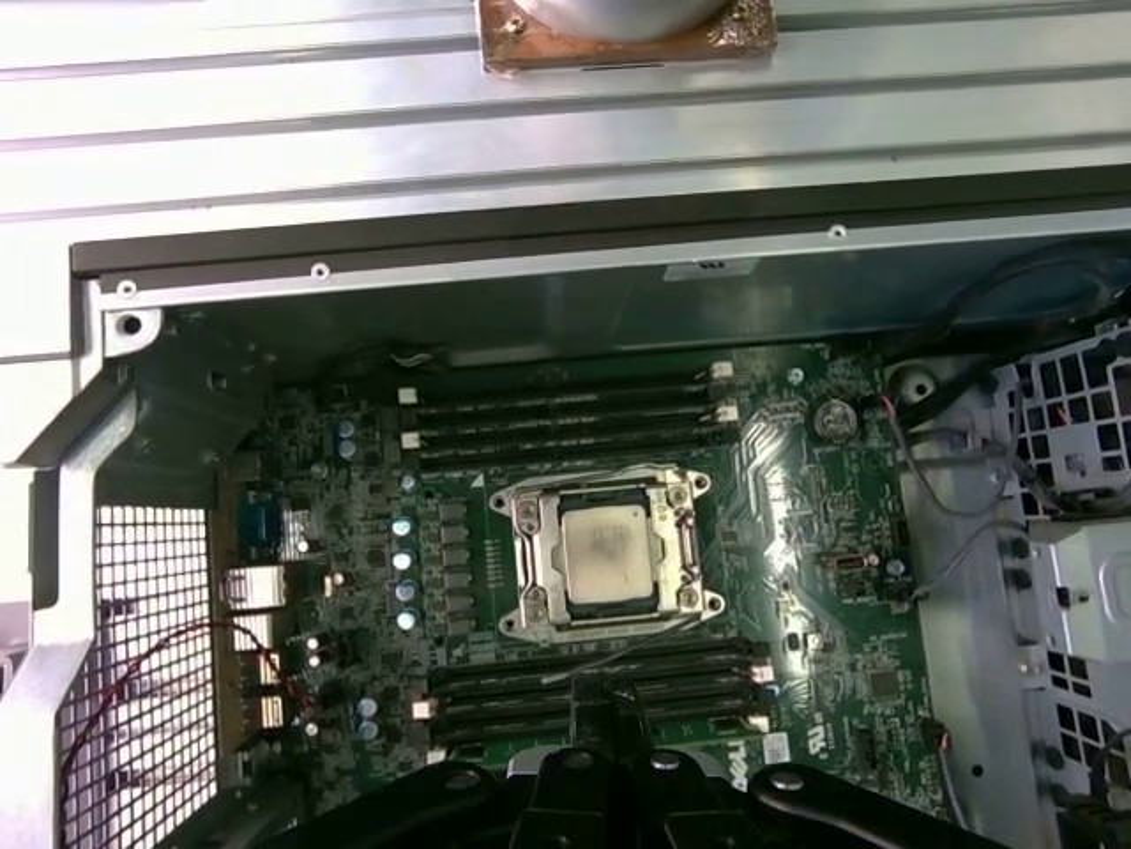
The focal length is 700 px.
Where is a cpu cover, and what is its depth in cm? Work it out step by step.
Position in the image: (516, 533)
Opposite edges: (516, 565), (697, 544)
Apparent size = sqrt((697 - 516)^2 + (565 - 544)^2) = 182 px
Real size ≈ 8.3 cm
Depth = focal length * real size / apparent size = 700 * 8.3 / 182 = 31.9 cm
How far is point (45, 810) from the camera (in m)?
0.165
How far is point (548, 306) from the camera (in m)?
0.256
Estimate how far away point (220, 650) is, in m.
0.281
